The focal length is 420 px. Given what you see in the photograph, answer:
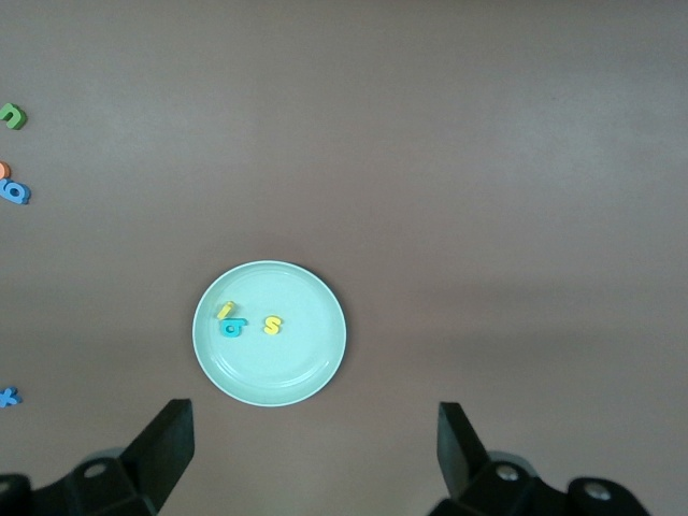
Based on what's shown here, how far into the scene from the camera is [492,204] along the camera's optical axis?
545 mm

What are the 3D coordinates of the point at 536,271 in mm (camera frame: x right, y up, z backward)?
(258, -16, -561)

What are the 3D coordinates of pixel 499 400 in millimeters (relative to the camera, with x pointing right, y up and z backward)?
(217, -201, -590)

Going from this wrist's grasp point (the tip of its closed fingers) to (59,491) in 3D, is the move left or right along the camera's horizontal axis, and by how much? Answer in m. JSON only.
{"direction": "left", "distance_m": 0.060}

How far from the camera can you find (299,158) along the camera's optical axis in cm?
52.9

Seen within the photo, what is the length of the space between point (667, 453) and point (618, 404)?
11.1 centimetres

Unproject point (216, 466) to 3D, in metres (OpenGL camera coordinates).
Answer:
(-0.188, -0.298, -0.597)

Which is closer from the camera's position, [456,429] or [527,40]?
[456,429]

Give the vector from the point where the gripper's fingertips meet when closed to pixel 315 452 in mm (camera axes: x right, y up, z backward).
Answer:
(-34, -217, -433)

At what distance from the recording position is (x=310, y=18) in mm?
502

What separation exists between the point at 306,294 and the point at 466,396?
269 mm

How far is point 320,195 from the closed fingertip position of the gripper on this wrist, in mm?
401

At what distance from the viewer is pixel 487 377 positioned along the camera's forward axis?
58.4 cm

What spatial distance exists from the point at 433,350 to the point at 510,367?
0.112 metres

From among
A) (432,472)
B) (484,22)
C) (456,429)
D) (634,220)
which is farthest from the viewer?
(432,472)

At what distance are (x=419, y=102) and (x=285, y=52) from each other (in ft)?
0.581

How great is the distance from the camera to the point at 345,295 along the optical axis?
22.02 inches

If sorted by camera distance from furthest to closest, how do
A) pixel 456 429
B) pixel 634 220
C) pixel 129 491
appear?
pixel 634 220
pixel 456 429
pixel 129 491

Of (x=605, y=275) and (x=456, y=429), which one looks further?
(x=605, y=275)

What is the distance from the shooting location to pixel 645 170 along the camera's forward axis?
0.543 m

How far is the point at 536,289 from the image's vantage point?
1.855ft

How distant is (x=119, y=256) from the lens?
544mm

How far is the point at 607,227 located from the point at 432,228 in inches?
9.36

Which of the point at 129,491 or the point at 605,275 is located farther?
the point at 605,275

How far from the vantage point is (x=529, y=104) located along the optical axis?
526mm

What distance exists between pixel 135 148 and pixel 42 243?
17.8cm

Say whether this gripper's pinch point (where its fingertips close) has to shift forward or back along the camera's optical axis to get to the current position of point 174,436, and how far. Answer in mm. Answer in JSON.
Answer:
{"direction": "back", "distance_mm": 30}
